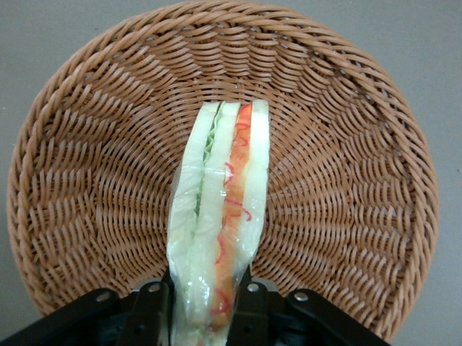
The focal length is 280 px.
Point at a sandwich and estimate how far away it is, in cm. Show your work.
Pixel: (219, 216)
Edge pixels: (168, 217), (263, 227)
Size in the image = sqrt((263 - 168)**2 + (227 - 217)**2) = 96 px
Actual size ~ 4.6 cm
Distance = focal length * actual size / size in the image = 280 * 4.6 / 96 = 13.4 cm
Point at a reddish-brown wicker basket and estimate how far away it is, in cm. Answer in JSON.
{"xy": [347, 181], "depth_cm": 22.6}
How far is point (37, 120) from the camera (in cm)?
18.3
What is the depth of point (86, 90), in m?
0.186
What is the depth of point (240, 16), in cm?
16.7
